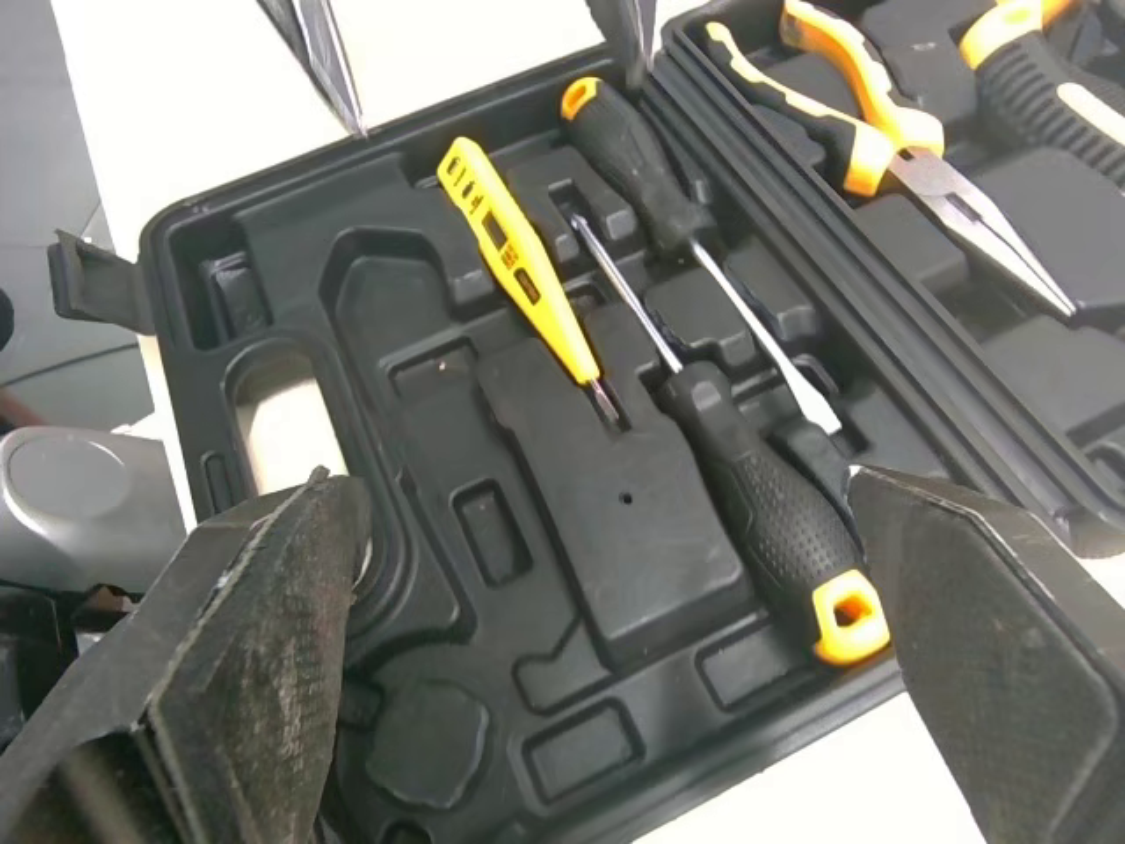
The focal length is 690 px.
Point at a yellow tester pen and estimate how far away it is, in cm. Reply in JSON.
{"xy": [514, 250], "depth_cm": 21.0}
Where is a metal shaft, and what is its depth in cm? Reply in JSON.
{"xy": [814, 405], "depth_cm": 18.3}
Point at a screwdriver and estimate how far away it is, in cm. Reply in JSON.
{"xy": [607, 127], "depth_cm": 23.3}
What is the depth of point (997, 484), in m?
0.158
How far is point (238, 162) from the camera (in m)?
0.266
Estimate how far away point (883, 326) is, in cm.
18.3
